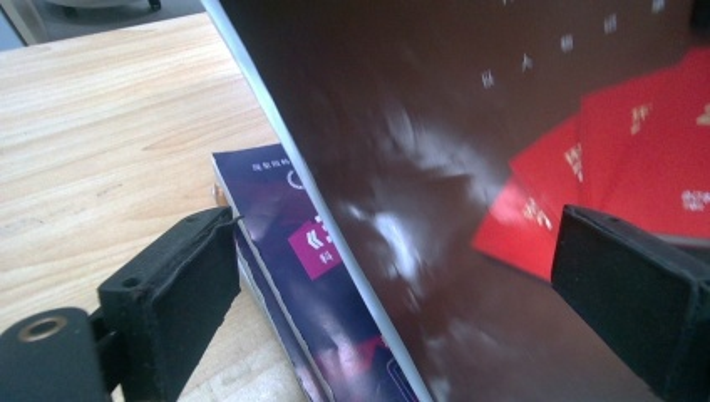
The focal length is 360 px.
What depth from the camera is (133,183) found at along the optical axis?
0.222m

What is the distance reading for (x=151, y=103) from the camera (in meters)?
0.273

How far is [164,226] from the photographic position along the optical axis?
203 mm

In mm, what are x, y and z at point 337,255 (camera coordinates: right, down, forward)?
(-8, 24, 159)

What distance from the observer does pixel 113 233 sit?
0.198m

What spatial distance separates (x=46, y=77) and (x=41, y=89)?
0.054 feet

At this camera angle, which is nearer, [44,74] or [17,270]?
[17,270]

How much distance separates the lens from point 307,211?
0.173 m

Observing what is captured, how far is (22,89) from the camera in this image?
0.897 ft

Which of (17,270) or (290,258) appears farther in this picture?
(17,270)

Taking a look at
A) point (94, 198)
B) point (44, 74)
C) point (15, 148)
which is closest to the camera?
point (94, 198)

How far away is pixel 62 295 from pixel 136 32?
272mm

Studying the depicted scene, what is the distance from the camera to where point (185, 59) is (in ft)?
1.038

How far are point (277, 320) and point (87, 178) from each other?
165 millimetres

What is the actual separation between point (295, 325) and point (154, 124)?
0.198 meters

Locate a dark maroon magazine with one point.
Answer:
(468, 126)

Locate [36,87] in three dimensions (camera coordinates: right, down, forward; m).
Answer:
(-0.244, -0.087, 0.276)

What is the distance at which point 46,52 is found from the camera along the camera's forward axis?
308 millimetres
